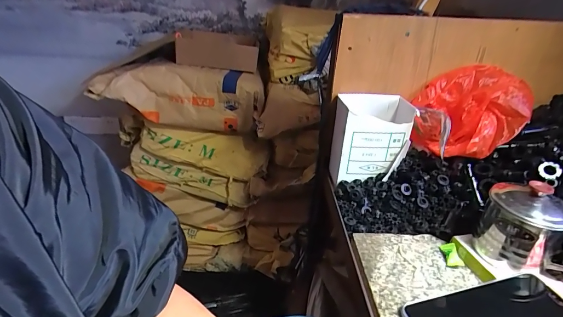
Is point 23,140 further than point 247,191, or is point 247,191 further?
point 247,191

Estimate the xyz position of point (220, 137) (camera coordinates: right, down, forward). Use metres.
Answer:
(-0.212, -0.074, 1.109)

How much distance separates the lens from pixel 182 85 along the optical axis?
3.279 ft

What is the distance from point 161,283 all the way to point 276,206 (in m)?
0.977

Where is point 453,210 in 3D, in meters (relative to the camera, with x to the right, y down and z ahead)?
(0.254, 0.076, 0.467)

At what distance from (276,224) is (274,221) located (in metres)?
0.018

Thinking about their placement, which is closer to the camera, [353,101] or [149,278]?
[149,278]

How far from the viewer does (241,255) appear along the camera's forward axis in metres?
1.350

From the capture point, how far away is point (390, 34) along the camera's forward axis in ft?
1.749

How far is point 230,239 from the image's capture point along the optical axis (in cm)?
135.0

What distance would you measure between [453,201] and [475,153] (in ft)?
0.307

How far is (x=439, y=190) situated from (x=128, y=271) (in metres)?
0.449

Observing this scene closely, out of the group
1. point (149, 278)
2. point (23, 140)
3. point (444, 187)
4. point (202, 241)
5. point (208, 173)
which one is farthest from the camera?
point (202, 241)

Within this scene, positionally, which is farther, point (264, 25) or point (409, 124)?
point (264, 25)

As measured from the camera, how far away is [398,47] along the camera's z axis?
557 mm

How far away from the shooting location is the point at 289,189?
3.835 feet

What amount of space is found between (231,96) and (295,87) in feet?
0.717

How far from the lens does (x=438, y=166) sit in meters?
0.542

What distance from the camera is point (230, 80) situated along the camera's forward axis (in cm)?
100.7

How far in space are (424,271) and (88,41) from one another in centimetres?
168.1

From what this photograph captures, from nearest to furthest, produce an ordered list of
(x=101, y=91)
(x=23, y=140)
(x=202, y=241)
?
(x=23, y=140) < (x=101, y=91) < (x=202, y=241)

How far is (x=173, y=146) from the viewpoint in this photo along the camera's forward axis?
109.8 centimetres

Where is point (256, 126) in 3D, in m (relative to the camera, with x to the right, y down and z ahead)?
(-0.081, -0.102, 1.021)
